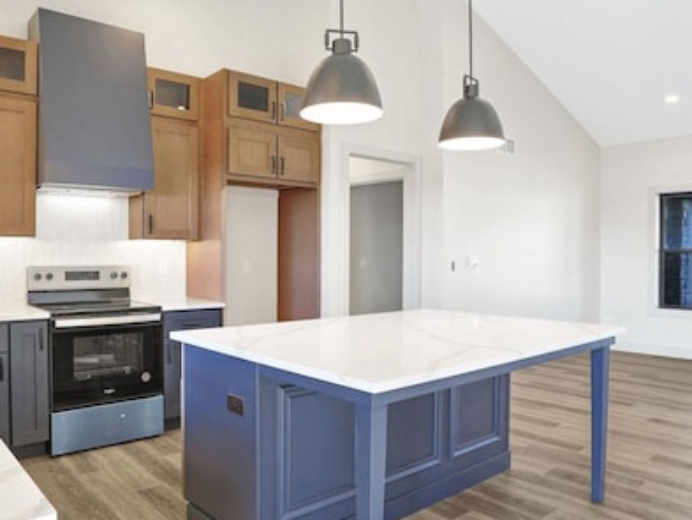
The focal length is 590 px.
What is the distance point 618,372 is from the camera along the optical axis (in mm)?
6363

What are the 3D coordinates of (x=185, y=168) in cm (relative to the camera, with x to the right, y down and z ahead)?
(-119, -67, 423)

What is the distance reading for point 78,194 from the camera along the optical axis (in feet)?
12.9

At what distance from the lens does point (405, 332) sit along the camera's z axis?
8.82ft

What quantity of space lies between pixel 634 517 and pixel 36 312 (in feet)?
11.0

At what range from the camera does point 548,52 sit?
256 inches

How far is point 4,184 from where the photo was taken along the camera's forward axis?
342cm

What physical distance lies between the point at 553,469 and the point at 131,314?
2.68 metres

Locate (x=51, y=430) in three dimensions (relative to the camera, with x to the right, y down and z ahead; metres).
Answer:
(-1.74, 1.01, 3.34)

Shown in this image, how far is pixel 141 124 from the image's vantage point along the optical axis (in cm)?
378

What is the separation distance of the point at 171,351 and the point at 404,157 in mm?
2851

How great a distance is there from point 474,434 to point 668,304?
17.6 ft

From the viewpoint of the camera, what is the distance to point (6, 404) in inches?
125

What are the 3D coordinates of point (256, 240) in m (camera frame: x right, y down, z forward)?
(-0.77, -0.16, 4.91)

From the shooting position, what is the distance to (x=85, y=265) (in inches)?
157

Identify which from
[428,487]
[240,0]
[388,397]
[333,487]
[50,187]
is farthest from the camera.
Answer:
[240,0]

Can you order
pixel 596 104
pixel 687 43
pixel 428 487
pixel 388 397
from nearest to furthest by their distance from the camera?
pixel 388 397
pixel 428 487
pixel 687 43
pixel 596 104

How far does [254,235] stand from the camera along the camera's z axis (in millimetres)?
4895

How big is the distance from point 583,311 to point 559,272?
0.81 metres

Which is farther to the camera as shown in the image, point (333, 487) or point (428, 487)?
point (428, 487)

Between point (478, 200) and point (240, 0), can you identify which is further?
point (478, 200)

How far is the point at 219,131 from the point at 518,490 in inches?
117
